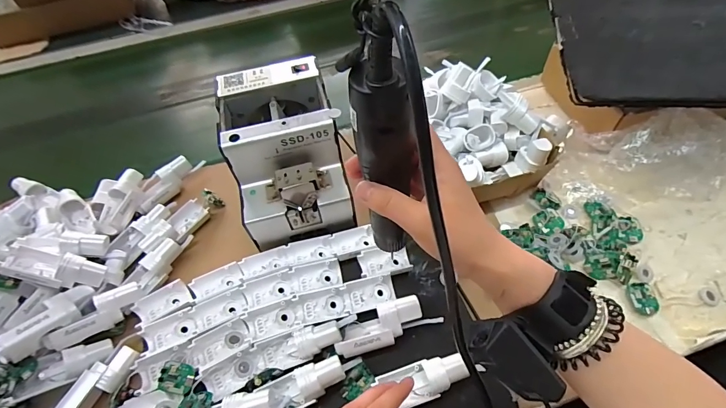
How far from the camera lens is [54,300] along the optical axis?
414 millimetres

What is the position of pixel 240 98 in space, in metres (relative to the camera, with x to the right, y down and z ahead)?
(-0.146, -0.127, 0.465)

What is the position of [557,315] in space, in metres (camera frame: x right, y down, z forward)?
(0.130, 0.074, 0.259)

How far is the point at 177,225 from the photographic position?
1.669 feet

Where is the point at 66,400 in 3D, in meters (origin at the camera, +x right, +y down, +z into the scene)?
(-0.293, 0.195, 0.384)

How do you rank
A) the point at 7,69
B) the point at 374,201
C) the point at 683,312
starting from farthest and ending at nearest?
the point at 7,69
the point at 683,312
the point at 374,201

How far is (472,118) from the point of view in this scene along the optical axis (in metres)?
0.506

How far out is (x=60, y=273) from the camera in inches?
16.15

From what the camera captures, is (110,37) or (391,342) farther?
(110,37)

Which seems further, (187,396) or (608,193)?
(608,193)

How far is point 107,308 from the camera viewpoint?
418mm

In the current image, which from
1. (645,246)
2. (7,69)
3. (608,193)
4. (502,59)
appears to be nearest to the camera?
(645,246)

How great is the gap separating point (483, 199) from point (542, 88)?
0.875ft

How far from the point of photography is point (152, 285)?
1.518 ft

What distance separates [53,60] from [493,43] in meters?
1.047

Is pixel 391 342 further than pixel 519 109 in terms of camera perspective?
No

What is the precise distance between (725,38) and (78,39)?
113.2 centimetres

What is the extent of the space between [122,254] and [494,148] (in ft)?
1.586

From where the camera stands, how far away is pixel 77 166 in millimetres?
907

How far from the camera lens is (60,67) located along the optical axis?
0.800m

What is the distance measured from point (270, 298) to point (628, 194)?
1.568 ft

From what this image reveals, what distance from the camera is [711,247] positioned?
1.493 feet

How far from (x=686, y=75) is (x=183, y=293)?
64.4 centimetres
